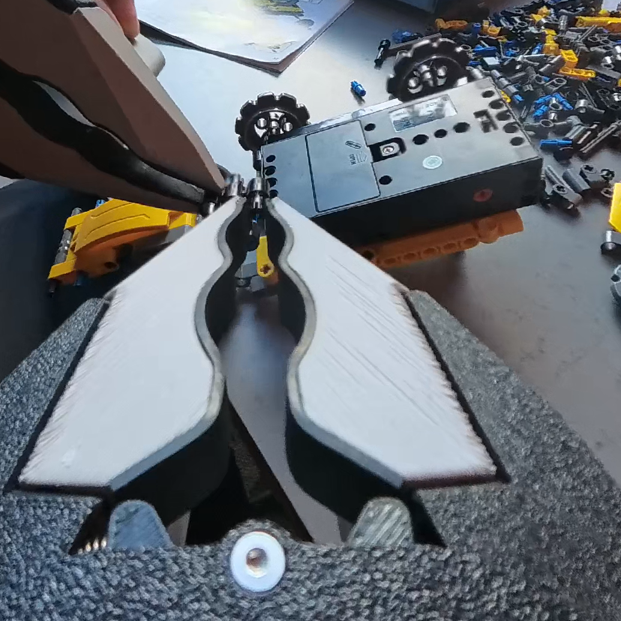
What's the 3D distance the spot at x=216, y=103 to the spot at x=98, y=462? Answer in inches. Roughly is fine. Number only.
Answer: 11
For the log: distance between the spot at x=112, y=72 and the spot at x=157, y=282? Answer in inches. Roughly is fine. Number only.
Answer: 3
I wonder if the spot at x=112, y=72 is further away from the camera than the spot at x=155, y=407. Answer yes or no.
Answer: Yes.
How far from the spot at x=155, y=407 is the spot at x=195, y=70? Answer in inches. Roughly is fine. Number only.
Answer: 13
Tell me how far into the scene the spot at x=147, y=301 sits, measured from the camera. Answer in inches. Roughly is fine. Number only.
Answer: 4
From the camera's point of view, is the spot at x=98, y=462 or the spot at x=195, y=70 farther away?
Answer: spot at x=195, y=70
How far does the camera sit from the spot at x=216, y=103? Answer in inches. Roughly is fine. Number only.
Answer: 12
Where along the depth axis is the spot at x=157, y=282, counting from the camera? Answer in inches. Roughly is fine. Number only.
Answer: 4
